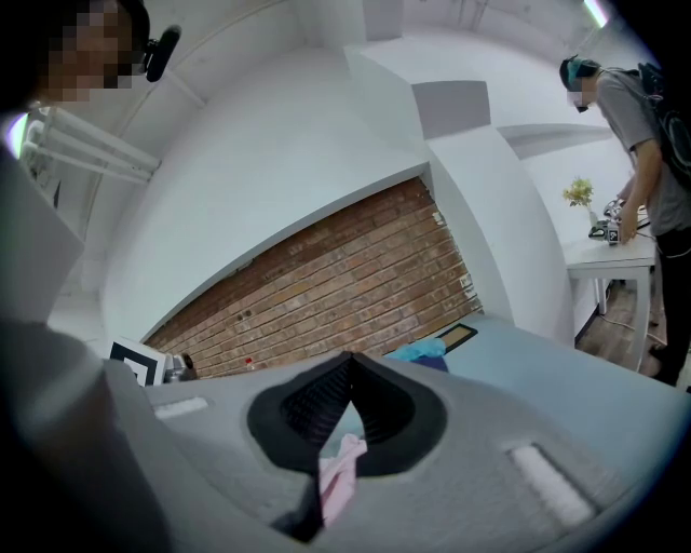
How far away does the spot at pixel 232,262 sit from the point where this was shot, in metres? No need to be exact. 0.65 m
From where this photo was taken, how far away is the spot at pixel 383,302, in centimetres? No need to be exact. 69 cm
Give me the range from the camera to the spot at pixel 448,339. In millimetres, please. 524 mm
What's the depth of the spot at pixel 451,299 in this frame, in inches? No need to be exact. 25 in
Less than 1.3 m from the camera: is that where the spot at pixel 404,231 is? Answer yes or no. yes
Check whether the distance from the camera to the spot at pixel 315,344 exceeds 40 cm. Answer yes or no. yes
